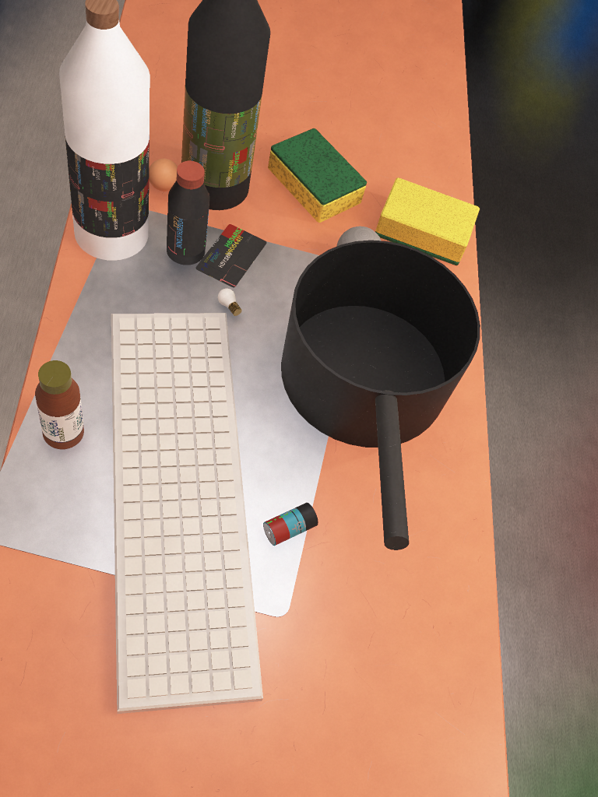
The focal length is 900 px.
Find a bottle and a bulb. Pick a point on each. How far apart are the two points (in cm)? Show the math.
Bottle: pixel (188, 215), depth ~ 100.8 cm
Bulb: pixel (229, 301), depth ~ 104.2 cm
Difference in the image plane ~ 10.3 cm
Depth difference = 104.2 - 100.8 = 3.4 cm
Distance = sqrt(difference in the image plane**2 + depth difference**2) = sqrt(10.3**2 + 3.4**2) = 10.8 cm
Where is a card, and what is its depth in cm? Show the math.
Pixel: (231, 255)
Opposite edges: (214, 243), (249, 268)
Size in pixels = sqrt((249 - 214)**2 + (268 - 243)**2) = 43 px
Actual size ~ 5.5 cm
Depth = focal length * actual size / size in pixels = 900 * 5.5 / 43 = 115.1 cm
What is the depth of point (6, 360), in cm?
179.9
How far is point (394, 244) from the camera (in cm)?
99.2
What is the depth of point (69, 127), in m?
0.916
